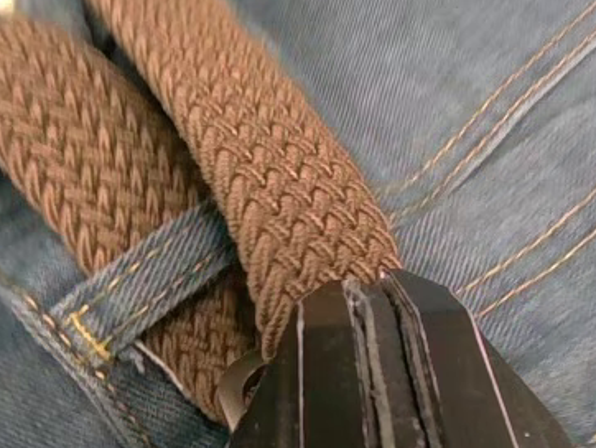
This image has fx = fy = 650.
Under 0.2 m from the camera, the spot at (521, 206)? Return a boolean. true
Give an estimate of the distance between the spot at (101, 242) and the spot at (157, 162). ~0.018 m
Distance from the spot at (547, 351) to the spot at (442, 93)? ~0.068 m
i need the depth for the spot at (442, 93) ~0.150 m
quick check: the spot at (437, 317) or the spot at (50, 37) closer to cam? the spot at (437, 317)
